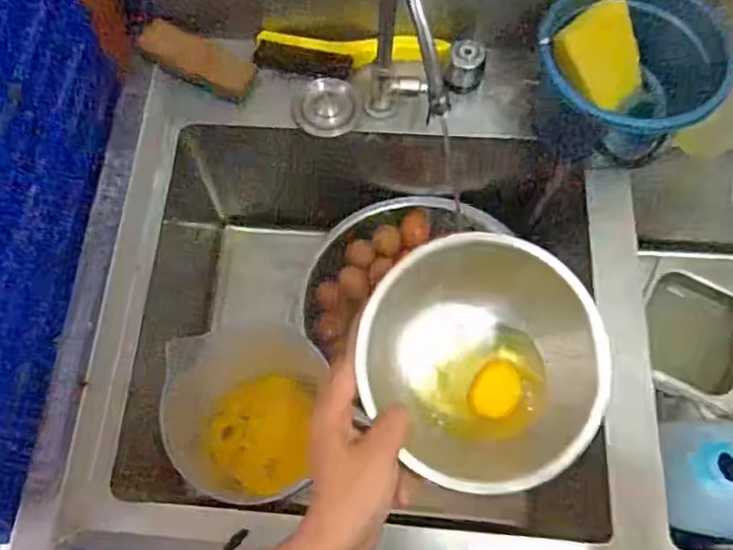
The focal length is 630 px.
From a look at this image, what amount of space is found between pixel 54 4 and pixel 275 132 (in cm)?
32.4

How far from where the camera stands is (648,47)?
736 millimetres

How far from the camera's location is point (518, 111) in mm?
818

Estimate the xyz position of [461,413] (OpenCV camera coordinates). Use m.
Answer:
(0.072, 0.106, 0.496)

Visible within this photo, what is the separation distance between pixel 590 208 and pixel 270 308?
1.700ft

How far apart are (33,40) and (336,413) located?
475mm

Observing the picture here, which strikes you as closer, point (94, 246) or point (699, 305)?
point (94, 246)

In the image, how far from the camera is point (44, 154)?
0.623m

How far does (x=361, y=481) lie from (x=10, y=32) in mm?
504

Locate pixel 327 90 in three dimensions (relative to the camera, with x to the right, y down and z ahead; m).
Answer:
(-0.048, -0.227, 0.766)

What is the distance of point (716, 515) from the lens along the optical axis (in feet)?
2.359

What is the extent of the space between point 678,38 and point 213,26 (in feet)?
1.782

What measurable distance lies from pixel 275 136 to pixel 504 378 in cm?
51.1

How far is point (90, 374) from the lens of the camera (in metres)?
0.655

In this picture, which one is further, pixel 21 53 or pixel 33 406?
pixel 33 406

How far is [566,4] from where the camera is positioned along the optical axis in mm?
691

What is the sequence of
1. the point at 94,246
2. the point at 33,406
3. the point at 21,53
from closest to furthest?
the point at 21,53, the point at 33,406, the point at 94,246

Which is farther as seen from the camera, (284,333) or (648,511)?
(284,333)

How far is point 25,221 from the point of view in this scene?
23.56 inches

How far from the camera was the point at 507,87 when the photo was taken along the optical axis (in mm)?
806

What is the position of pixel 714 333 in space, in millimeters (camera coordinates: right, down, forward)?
(513, 86, 985)

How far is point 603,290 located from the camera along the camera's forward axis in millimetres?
716

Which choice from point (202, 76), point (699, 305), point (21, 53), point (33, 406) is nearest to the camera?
point (21, 53)
